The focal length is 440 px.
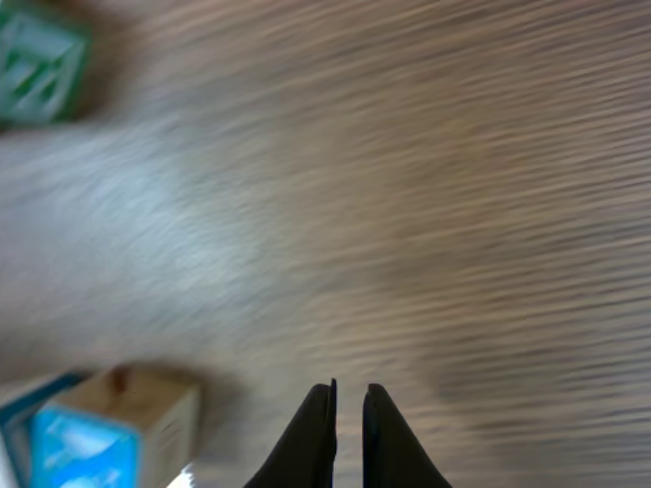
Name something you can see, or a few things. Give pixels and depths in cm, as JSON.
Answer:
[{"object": "cyan cube", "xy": [86, 437], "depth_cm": 11.4}]

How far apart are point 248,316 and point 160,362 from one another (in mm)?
35

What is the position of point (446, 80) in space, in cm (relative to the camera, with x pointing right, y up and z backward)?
(3.2, 4.2, -11.2)

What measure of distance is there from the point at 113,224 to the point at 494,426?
0.423 feet

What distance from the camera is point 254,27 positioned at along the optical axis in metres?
0.122

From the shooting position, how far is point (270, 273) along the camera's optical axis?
0.428 feet

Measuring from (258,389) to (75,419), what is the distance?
0.159 feet

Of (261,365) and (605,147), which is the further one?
(261,365)

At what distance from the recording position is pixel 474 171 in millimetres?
114

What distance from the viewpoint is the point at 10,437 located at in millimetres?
127

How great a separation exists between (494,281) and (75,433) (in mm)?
115

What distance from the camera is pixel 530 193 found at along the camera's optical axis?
111 mm

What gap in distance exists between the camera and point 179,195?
134 millimetres

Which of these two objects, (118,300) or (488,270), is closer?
(488,270)

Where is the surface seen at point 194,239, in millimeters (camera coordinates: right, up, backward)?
(-39, 1, -135)

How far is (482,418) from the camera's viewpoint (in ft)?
0.399

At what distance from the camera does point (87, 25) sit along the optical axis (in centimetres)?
13.4
